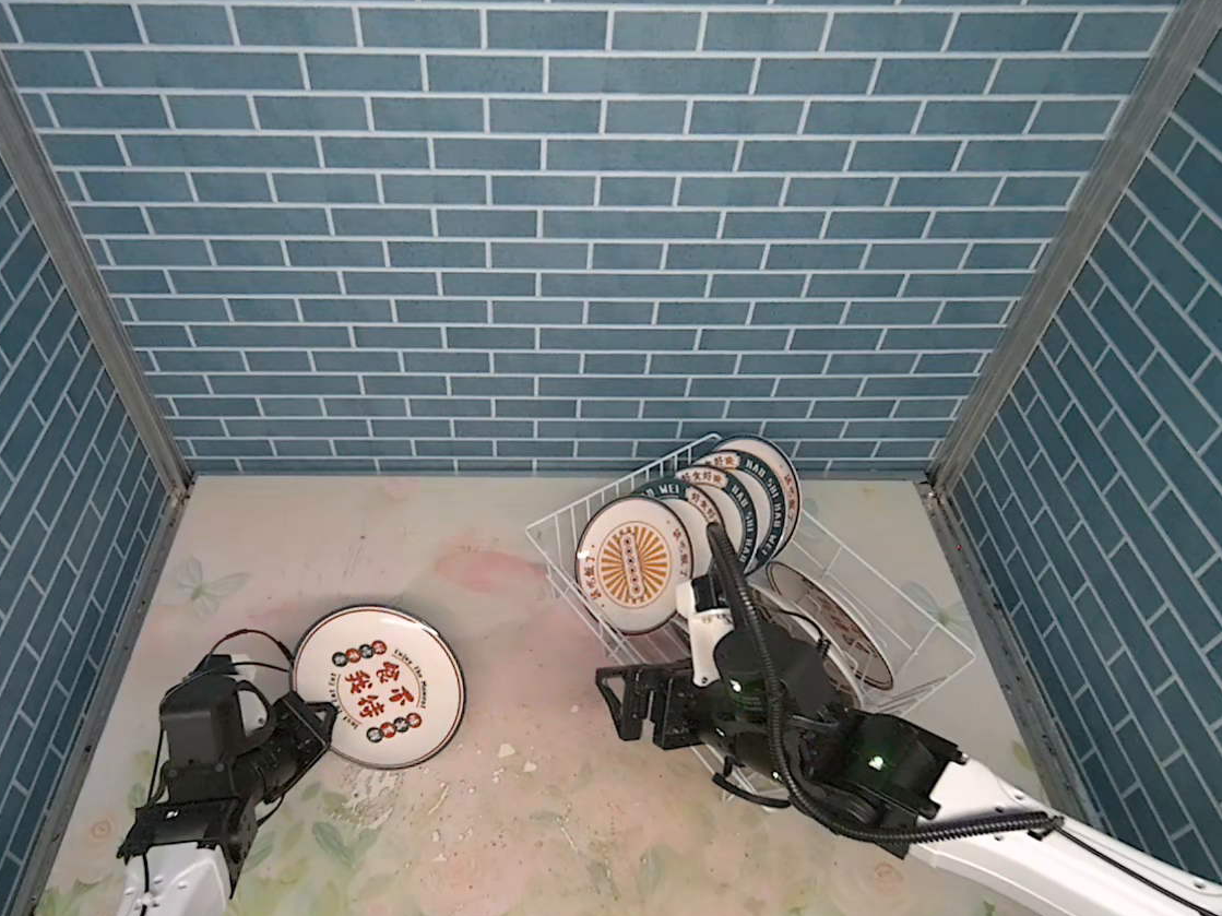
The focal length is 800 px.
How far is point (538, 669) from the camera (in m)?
1.024
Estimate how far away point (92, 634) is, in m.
1.045
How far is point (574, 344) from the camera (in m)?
1.084
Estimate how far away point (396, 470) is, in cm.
124.8
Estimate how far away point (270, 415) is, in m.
1.189
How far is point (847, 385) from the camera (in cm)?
114.6
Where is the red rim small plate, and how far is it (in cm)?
(789, 477), 103.0 cm
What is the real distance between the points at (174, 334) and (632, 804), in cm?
84.2
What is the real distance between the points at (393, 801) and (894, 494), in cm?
86.8
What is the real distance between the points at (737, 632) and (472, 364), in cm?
65.3
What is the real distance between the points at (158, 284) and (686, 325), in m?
0.679
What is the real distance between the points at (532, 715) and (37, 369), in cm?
70.6
